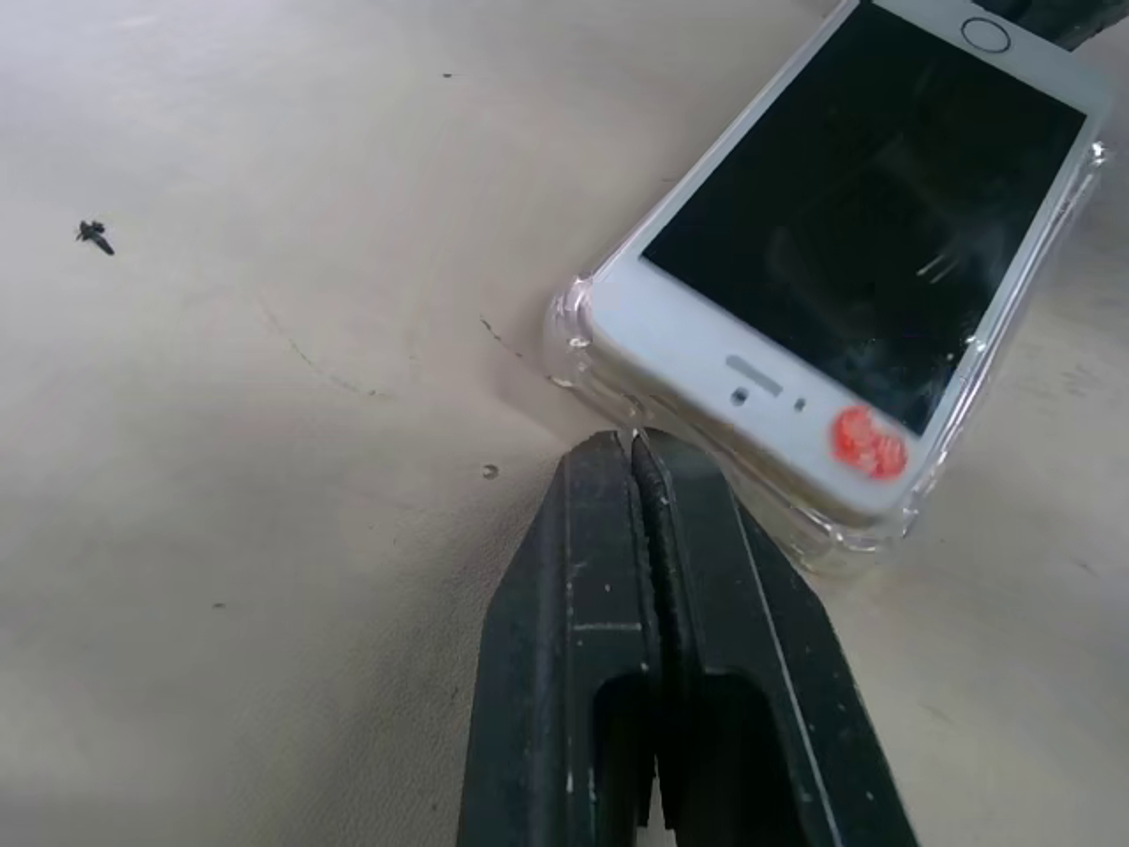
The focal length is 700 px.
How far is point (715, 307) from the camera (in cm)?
10.8
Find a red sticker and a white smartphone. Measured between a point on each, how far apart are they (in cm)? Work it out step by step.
Red sticker: pixel (865, 445), depth ≈ 10.1 cm
White smartphone: pixel (856, 318), depth ≈ 10.9 cm
Offset in the image plane ≈ 2.0 cm
Depth offset = 10.9 − 10.1 = 0.8 cm
Distance = √(offset in the image plane² + depth offset²) = √(2.0² + 0.8²) = 2.2 cm
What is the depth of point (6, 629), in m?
0.082
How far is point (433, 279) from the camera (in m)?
0.113
